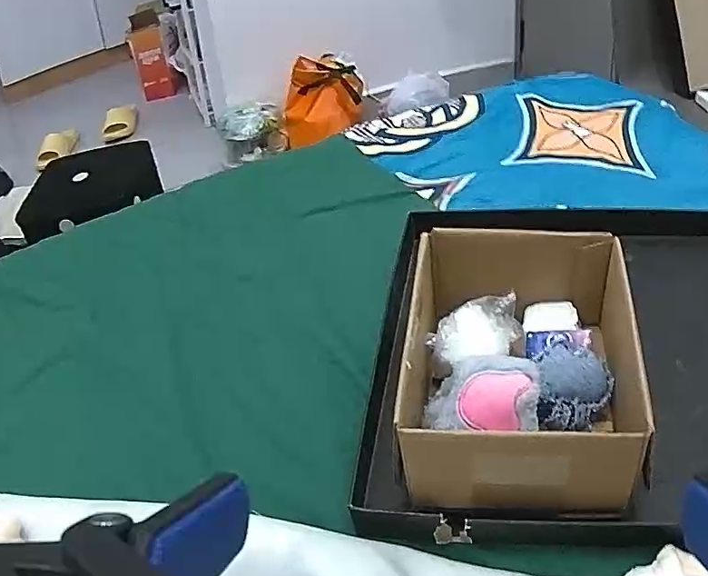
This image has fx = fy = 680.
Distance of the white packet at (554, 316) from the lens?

52.9 cm

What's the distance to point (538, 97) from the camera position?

93.6 cm

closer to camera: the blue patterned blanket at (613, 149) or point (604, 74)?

the blue patterned blanket at (613, 149)

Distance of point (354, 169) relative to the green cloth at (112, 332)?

36.1 cm

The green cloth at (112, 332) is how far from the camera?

67.7 cm

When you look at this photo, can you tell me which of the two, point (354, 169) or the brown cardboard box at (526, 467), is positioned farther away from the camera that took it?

point (354, 169)

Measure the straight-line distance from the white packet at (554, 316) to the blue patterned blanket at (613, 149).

38.0 cm

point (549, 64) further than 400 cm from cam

no

